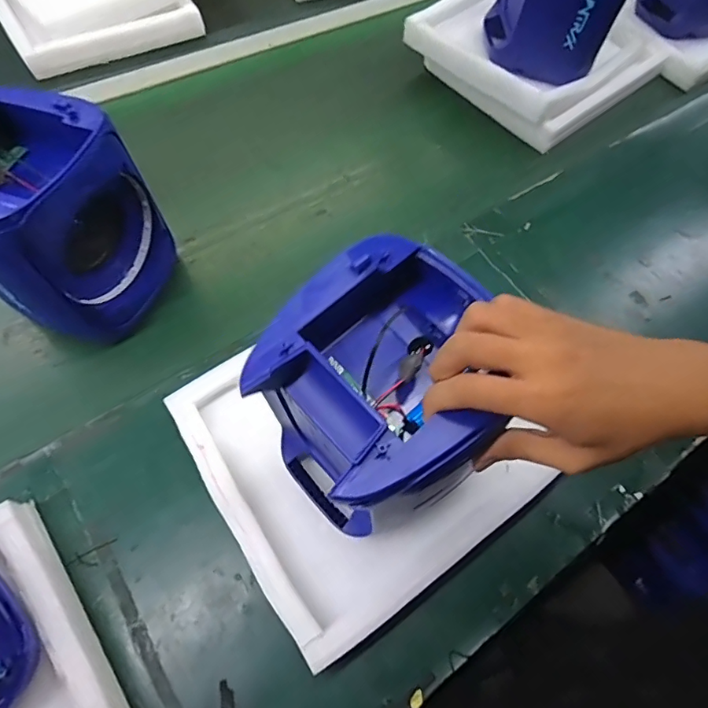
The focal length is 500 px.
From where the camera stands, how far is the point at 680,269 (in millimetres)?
662

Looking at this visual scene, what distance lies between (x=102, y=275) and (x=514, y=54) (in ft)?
2.284

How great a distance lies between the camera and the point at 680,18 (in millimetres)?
897

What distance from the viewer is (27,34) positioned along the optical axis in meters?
0.822

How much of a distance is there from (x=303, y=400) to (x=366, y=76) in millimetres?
695

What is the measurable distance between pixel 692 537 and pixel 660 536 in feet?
0.207

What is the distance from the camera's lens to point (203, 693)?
1.517 ft

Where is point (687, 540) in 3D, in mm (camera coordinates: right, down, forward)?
(684, 376, 1007)

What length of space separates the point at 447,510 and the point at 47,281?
43.3cm

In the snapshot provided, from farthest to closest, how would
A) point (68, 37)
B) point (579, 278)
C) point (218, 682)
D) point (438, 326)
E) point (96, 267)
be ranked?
point (68, 37) → point (579, 278) → point (96, 267) → point (218, 682) → point (438, 326)

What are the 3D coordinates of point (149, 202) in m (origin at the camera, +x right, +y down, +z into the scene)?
(-0.235, -0.179, 0.590)

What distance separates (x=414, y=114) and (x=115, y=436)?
26.30 inches

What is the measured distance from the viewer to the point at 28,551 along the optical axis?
0.467 metres

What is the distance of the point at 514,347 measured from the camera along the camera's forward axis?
0.296m

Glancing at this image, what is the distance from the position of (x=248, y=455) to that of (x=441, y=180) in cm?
54.8

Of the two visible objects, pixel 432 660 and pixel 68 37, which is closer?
pixel 432 660

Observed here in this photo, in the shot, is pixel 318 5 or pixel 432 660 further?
pixel 318 5

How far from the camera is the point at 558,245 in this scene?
26.88 inches

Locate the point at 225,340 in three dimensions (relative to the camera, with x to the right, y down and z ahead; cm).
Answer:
(-16.3, -2.1, 66.4)

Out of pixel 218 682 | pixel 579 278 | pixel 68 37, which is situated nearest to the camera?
pixel 218 682

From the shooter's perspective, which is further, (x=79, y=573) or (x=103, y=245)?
(x=103, y=245)

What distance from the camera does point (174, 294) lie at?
668 mm

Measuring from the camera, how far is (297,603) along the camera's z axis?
45.5cm
